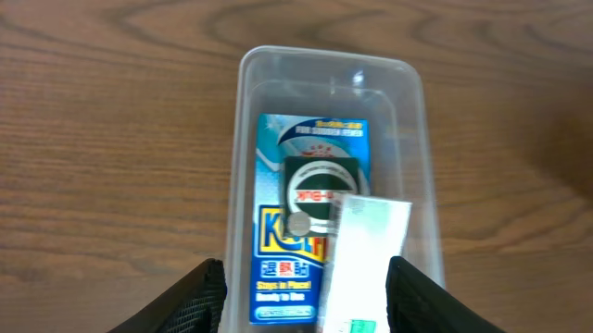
1. Are you pointing at the blue packet near <268, 176> closely enough that the miss is under 0.034 m?
nope
2. Along the gripper's pointing direction, would the blue packet near <268, 176> lie beyond a 0.37 m advance?
nope
